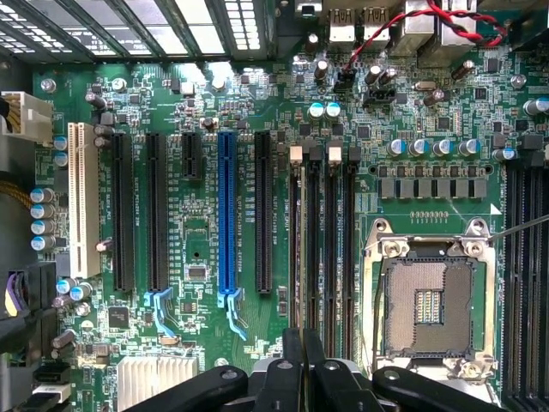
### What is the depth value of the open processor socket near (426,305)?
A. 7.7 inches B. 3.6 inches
A.

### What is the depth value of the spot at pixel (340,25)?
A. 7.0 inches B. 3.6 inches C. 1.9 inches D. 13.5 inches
A.

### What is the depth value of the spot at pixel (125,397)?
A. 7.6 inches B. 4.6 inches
A.

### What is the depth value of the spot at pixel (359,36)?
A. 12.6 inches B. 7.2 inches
B.

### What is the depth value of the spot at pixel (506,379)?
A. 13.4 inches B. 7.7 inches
B.

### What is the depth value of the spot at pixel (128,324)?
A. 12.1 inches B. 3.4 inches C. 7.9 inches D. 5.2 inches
C.

